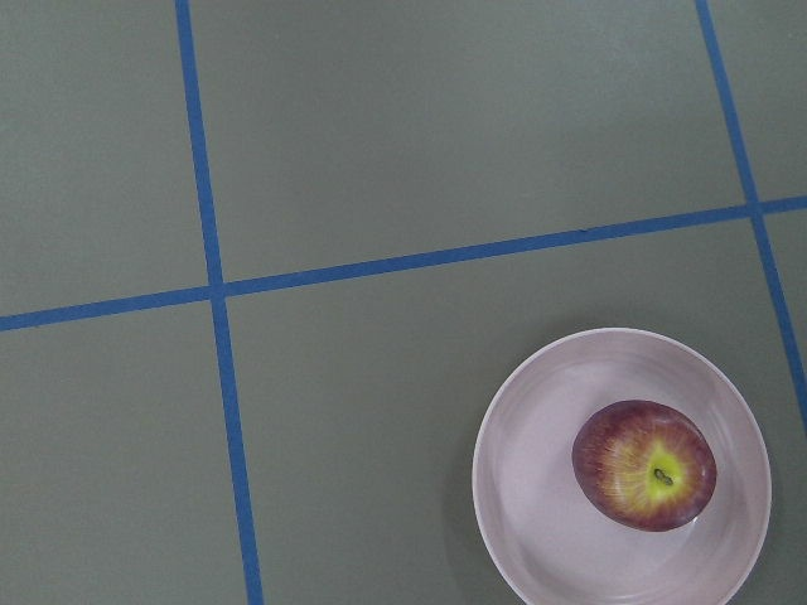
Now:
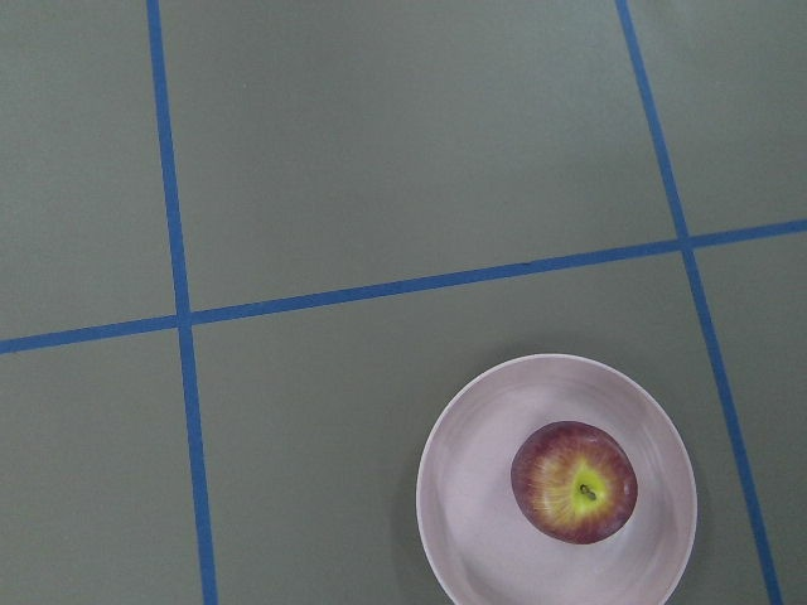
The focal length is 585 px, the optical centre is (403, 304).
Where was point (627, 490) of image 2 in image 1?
[705, 475]
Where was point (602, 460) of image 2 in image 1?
[679, 443]
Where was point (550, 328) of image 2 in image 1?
[610, 300]
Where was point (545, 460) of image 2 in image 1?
[617, 443]
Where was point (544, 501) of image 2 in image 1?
[616, 486]
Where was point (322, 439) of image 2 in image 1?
[368, 419]
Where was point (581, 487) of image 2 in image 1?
[656, 471]
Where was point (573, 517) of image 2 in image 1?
[648, 504]
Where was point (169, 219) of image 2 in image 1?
[199, 183]
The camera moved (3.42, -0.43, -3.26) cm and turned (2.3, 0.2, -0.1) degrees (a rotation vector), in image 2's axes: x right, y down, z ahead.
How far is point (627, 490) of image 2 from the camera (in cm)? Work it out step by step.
In image 1: (705, 475)
Lens distortion: small
Corrected for the turn = (705, 475) rotated by (-2.3, -0.2, 0.1) degrees = (706, 501)
Parallax in x = 706 − 627 = 79 px
Pixels from centre = 706 − 403 = 303 px
Depth = (focal length × move right − pixels from centre × move ahead) ÷ parallax = (585 × 3.42 − 303 × (-3.26)) ÷ 79 = (2000.7 − (-987.78)) ÷ 79 = 2988.48 ÷ 79 = 37.8 cm
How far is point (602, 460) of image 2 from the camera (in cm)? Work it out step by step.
In image 1: (679, 443)
Lens distortion: small
Corrected for the turn = (679, 443) rotated by (-2.3, -0.2, 0.1) degrees = (679, 468)
Parallax in x = 679 − 602 = 77 px
Pixels from centre = 679 − 403 = 276 px
Depth = (focal length × move right − pixels from centre × move ahead) ÷ parallax = (585 × 3.42 − 276 × (-3.26)) ÷ 77 = (2000.7 − (-899.76)) ÷ 77 = 2900.46 ÷ 77 = 37.7 cm
